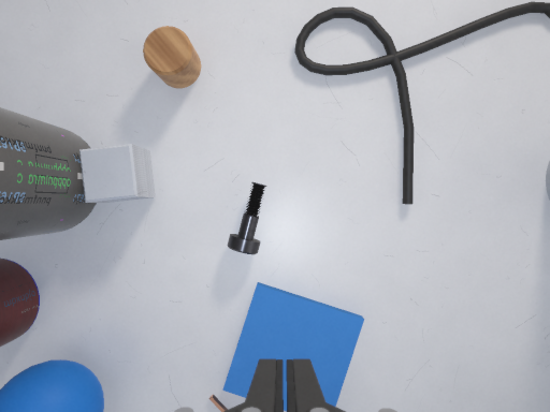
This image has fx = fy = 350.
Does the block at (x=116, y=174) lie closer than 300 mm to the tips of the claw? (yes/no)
Yes
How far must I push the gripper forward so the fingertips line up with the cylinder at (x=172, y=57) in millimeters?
79 mm
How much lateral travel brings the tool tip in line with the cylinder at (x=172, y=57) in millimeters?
62 mm left
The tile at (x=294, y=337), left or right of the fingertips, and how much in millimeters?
7 mm right
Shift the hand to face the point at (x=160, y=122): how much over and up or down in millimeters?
77 mm left, 113 mm up
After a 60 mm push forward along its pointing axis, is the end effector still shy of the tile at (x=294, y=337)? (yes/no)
Yes
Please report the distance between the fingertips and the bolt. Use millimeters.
107 mm
